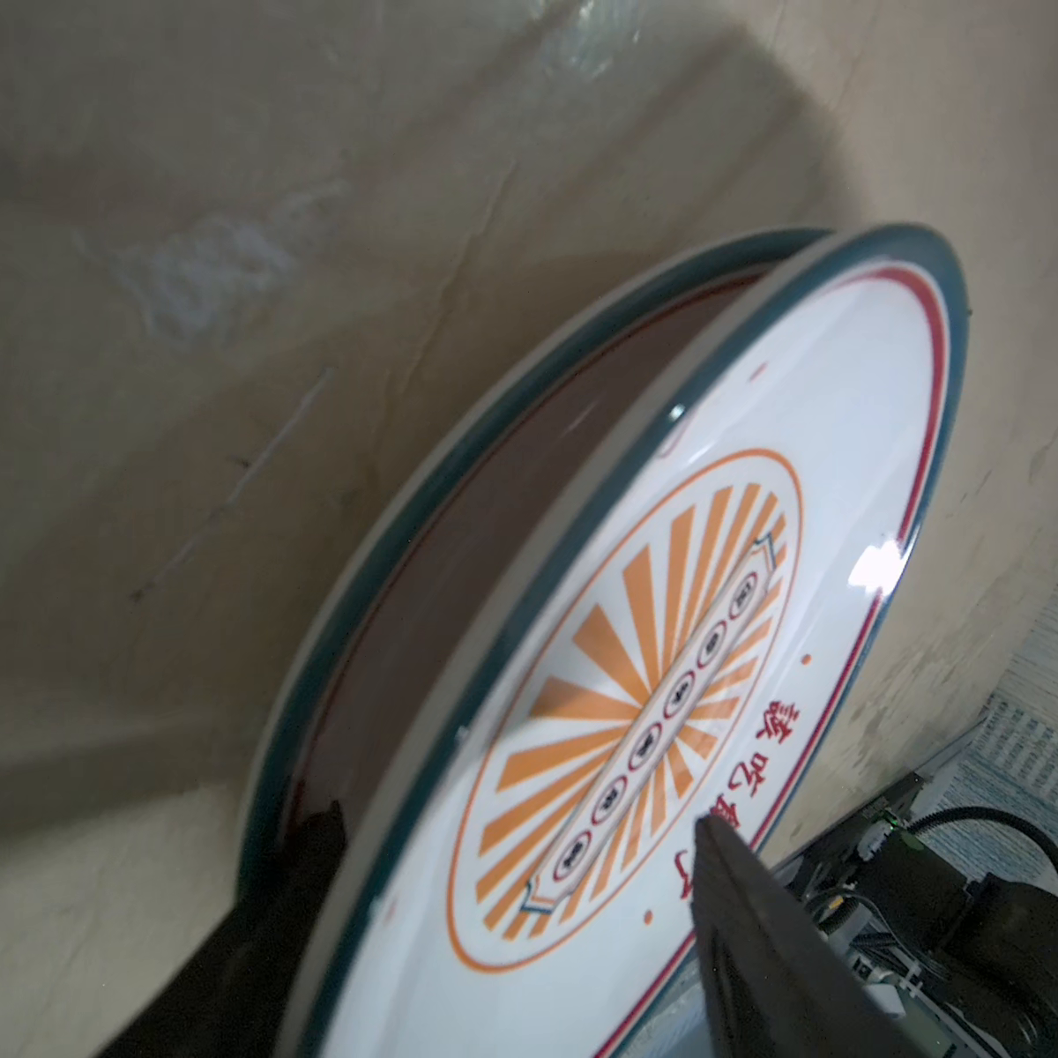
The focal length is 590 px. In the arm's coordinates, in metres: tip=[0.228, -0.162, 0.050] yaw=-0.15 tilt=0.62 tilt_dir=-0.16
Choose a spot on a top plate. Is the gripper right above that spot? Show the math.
Top plate: pixel (712, 551)
Spot straight below the gripper: (485, 797)
Offset right in the picture ≈ 0.062 m
Offset up in the picture ≈ 0.023 m
Picture right, in the arm's axes = (cos(yaw), sin(yaw)) = (cos(-0.15), sin(-0.15)) = (0.989, -0.149)
Picture up, in the arm's axes = (-sin(yaw), cos(yaw)) = (0.149, 0.989)
Move = offset right × picture right + offset up × picture up = 0.062 × (0.989, -0.149) + 0.023 × (0.149, 0.989) = (0.065, 0.014) m
New position = tip + move = (0.228, -0.162) + (0.065, 0.014) = (0.293, -0.148) m
Distance to move = √(0.065² + 0.014²) = 0.066 m
Lined up (within 0.02 m)? 0.066 ≥ 0.02, so no
